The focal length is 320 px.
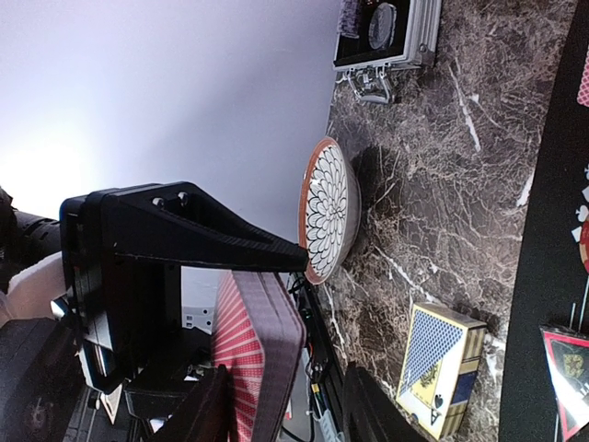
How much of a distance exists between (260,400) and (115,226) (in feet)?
0.26

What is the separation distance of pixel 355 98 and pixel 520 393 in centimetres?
39.9

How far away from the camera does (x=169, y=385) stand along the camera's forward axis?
0.13 metres

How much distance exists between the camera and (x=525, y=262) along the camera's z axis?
0.15 meters

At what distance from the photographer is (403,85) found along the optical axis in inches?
11.60

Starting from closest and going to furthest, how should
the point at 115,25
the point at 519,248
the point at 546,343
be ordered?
the point at 546,343 < the point at 519,248 < the point at 115,25

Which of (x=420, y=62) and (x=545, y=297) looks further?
(x=420, y=62)

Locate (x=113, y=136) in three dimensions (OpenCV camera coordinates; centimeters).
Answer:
(-32.6, -16.0, 52.2)

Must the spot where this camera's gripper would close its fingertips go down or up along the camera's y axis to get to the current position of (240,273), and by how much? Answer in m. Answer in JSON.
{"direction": "up", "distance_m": 0.033}

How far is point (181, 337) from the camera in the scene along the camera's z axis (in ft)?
0.57

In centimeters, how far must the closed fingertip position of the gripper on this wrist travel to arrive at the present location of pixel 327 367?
38.3

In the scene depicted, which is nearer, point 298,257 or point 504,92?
point 298,257

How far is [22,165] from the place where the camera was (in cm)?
50.0

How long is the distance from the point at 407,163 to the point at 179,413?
28.7 cm

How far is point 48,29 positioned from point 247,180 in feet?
1.69

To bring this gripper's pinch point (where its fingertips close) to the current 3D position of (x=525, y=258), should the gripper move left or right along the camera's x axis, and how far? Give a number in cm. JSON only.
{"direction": "right", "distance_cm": 14.0}

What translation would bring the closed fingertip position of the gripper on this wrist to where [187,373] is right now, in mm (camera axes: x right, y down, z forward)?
(-51, 25, 49)

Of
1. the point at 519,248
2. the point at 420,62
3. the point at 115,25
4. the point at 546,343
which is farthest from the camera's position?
the point at 115,25

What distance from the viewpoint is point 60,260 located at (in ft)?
0.37

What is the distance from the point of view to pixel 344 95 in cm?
46.0

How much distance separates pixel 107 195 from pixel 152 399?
9.3cm

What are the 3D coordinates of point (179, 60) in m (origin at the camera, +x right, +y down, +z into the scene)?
(-0.190, -0.286, 0.488)

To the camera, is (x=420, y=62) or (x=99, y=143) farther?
(x=99, y=143)

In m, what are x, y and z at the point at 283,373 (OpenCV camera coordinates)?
(-0.001, 0.041, 0.078)

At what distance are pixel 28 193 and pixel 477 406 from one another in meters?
0.81

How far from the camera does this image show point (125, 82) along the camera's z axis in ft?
1.59

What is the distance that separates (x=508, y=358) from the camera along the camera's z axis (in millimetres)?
147
